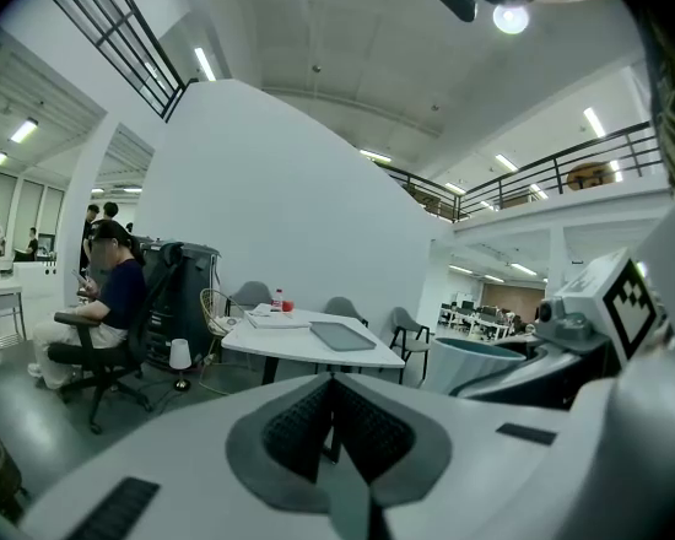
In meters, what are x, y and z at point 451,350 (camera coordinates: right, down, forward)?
(0.085, 0.058, 0.119)

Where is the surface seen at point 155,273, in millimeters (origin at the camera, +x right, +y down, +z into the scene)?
(-988, 0, 753)

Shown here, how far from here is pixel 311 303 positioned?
80.26 inches

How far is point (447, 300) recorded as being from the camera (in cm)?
563.3

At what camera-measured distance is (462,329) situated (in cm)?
561.7

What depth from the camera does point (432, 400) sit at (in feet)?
0.21

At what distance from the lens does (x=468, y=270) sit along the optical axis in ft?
17.70

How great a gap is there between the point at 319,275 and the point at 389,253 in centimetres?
89.1

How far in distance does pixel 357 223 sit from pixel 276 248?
3.179 ft

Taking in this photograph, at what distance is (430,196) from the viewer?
14.035 feet

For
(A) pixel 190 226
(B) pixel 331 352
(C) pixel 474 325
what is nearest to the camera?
(B) pixel 331 352

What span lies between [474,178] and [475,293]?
4.12 metres

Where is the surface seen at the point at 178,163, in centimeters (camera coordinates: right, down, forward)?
(-200.8, -141.1, 175.3)

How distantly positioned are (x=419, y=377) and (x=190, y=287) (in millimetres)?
2727

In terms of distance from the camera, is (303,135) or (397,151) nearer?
(303,135)

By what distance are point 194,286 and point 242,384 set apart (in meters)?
0.90

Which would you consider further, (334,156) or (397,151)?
(397,151)

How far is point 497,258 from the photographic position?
4.32 m

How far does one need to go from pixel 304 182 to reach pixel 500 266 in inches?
238.57

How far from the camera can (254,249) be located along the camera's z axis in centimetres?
193.2

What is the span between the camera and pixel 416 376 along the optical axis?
2.14 metres

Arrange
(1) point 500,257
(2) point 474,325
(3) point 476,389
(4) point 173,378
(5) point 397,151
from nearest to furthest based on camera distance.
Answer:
(3) point 476,389 < (4) point 173,378 < (1) point 500,257 < (2) point 474,325 < (5) point 397,151

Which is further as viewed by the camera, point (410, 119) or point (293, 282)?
point (410, 119)
